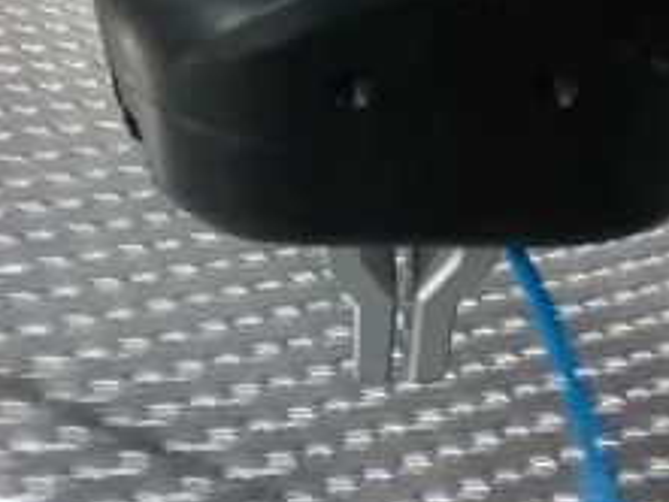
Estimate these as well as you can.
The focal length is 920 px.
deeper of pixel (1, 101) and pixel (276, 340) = pixel (1, 101)
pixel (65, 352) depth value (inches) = 11.7
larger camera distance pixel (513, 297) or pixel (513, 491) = pixel (513, 297)
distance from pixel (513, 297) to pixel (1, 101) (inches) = 8.7
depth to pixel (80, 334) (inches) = 12.0
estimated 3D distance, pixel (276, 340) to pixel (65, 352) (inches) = 2.8
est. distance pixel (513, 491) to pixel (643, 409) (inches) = 2.8
